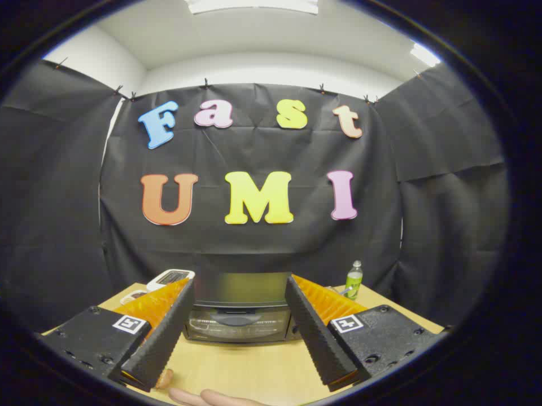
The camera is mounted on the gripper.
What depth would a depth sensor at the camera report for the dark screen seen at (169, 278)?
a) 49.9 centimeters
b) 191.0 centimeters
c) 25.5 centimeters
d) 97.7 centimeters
a
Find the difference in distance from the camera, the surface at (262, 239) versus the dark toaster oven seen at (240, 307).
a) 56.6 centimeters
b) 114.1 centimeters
a
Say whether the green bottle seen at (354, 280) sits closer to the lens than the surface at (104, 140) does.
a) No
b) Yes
b
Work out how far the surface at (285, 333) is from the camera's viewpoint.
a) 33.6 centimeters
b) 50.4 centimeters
a
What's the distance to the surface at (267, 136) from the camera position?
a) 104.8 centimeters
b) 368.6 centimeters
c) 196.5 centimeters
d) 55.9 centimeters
a
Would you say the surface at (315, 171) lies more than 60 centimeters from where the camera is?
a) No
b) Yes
b
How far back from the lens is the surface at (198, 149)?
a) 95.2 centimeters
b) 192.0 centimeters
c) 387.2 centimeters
a
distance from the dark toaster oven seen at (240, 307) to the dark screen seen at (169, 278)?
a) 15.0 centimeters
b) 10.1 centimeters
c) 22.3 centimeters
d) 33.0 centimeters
d
